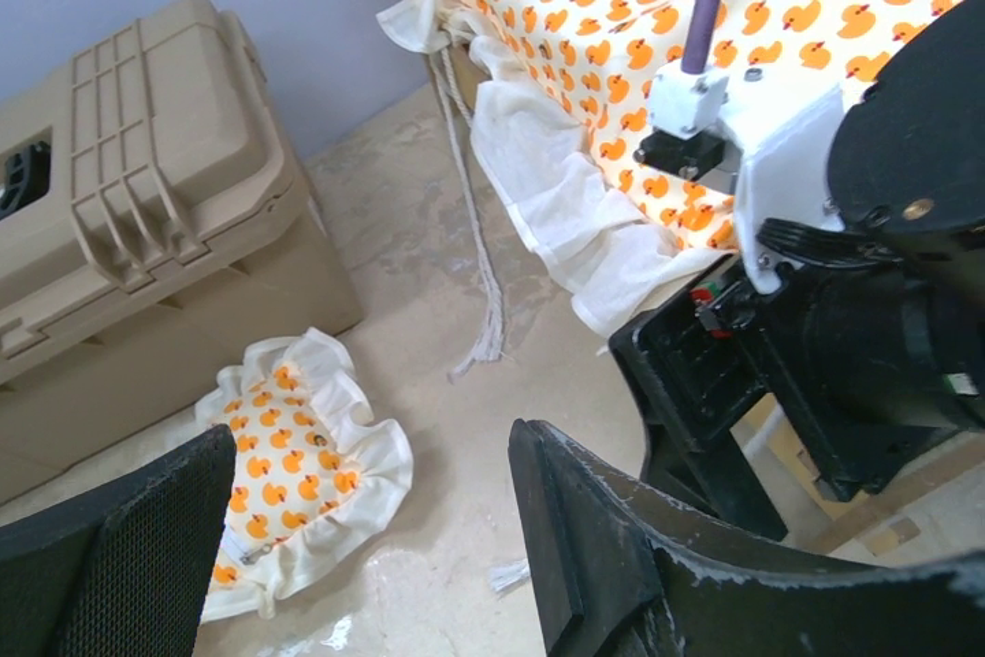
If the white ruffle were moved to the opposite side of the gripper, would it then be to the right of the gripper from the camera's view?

yes

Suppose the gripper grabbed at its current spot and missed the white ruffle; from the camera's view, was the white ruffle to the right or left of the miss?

left

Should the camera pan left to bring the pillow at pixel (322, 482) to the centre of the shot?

yes

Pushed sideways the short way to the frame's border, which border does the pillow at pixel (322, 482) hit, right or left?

left

